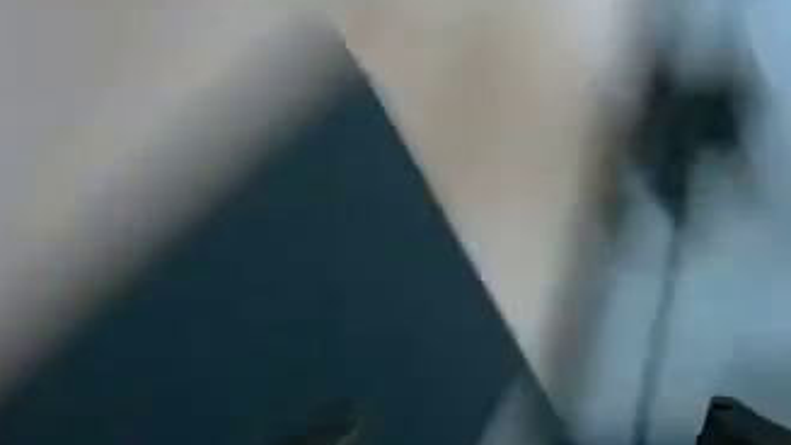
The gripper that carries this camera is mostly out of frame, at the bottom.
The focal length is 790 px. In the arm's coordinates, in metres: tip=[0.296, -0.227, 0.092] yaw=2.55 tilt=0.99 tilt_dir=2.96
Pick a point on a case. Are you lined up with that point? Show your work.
Case: at (257, 349)
Where the gripper would land, going straight down: (204, 394)
Error right in the image ~ 0.012 m
Error up in the image ~ 0.008 m
Image right, in the arm's axes = (cos(yaw), sin(yaw)) = (cos(2.55), sin(2.55)) = (-0.830, 0.558)
Image up, in the arm's axes = (-sin(yaw), cos(yaw)) = (-0.558, -0.830)
Move = error right * image right + error up * image up = 0.012 * (-0.830, 0.558) + 0.008 * (-0.558, -0.830) = (-0.014, 0.000) m
New position = tip + move = (0.296, -0.227) + (-0.014, 0.000) = (0.282, -0.227) m
Distance to move = sqrt((-0.014)**2 + 0.000**2) = 0.014 m
Lined up (within 0.02 m)? 0.014 < 0.02, so yes
